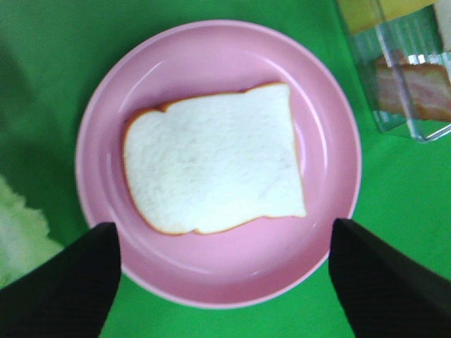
To place the plate located at x=106, y=127 at the bread slice located at x=215, y=158, which direction across the image would it travel, left or right? Answer in JSON.
Answer:
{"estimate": "right"}
Would the gripper, opening to 3 inches, be too small for the bread slice located at x=215, y=158? Answer in JSON.
Answer:
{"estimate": true}
